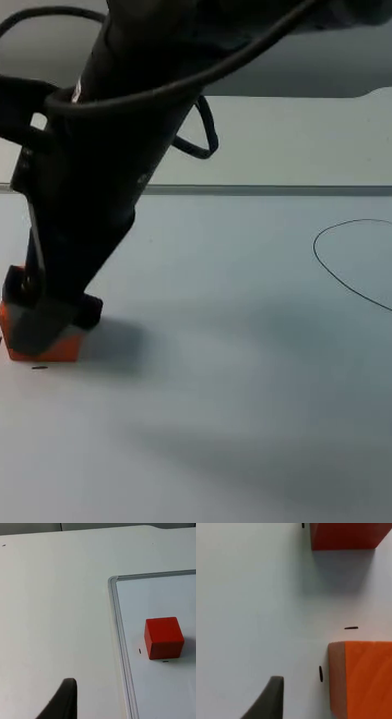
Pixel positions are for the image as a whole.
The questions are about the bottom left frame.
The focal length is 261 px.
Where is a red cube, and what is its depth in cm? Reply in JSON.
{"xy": [163, 637], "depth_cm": 41.0}
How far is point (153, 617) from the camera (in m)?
0.51
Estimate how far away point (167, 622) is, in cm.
42.8
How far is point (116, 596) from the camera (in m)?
0.56
